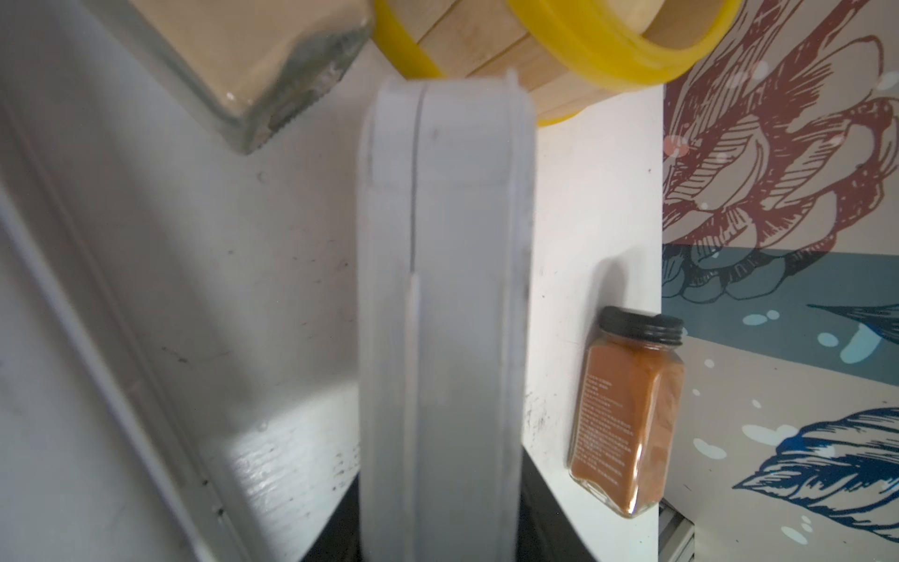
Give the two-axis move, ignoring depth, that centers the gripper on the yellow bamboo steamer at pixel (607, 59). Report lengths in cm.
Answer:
right: 4.4 centimeters, then up: 9.9 centimeters
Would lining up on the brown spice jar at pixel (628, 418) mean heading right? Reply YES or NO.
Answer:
YES
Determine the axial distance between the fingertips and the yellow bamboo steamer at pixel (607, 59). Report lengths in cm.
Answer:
4.2 centimeters
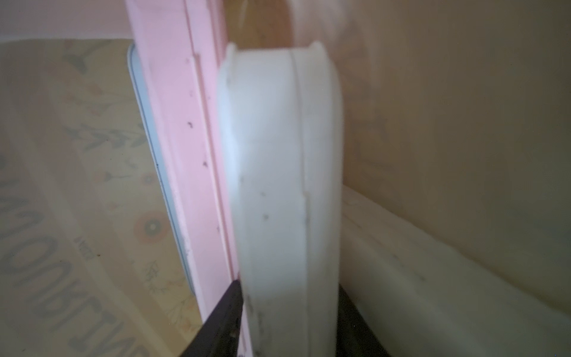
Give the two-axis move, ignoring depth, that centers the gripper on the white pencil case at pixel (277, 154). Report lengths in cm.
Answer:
left: 0.2 centimeters, then up: 7.0 centimeters
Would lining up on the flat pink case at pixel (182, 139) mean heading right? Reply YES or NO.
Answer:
NO
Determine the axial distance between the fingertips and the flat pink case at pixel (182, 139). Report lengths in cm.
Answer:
1.0 centimeters
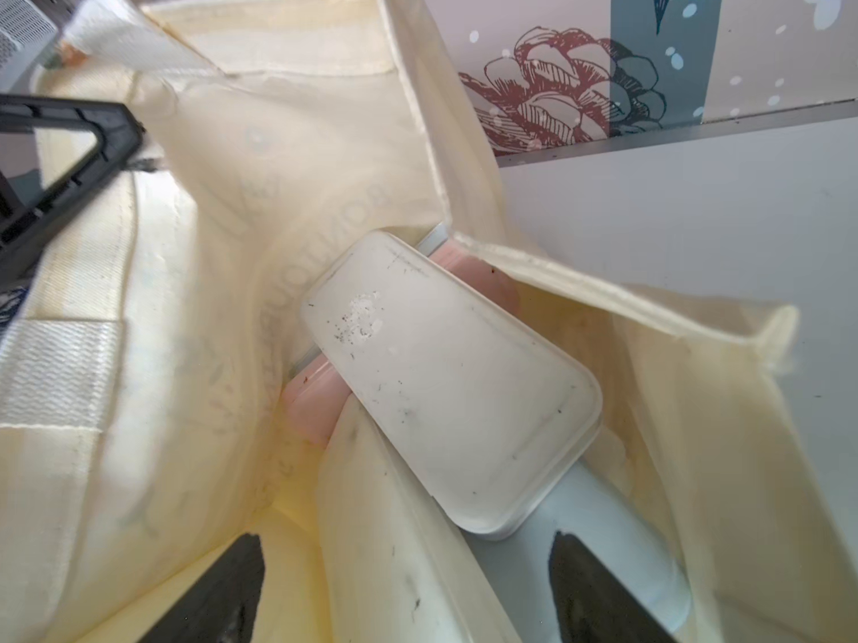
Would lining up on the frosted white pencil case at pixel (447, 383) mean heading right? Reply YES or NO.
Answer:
YES
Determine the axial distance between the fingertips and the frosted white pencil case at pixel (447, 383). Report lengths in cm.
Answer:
10.7 centimeters
